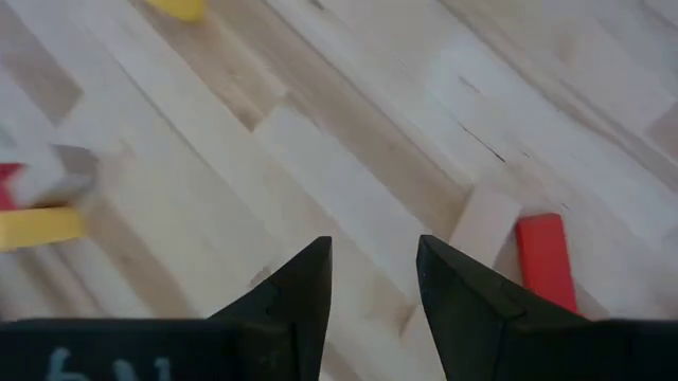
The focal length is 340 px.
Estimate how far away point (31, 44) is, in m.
0.317
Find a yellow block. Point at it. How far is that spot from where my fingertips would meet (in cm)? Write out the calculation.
Where the fingertips would meet: pixel (375, 252), depth ≈ 10.9 cm
Yellow block: pixel (32, 227), depth ≈ 26.9 cm
Ahead = object depth - fingertip depth = 26.9 - 10.9 = 16.0 cm
Right of the fingertips ≈ -25.7 cm
Down from the fingertips ≈ 0.7 cm
Straight-line distance = √(ahead² + right² + down²) = √(16.0² + (-25.7)² + 0.7²) = 30.3 cm
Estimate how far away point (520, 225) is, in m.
0.209
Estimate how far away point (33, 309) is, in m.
0.328
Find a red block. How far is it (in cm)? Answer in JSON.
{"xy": [540, 231], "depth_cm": 20.4}
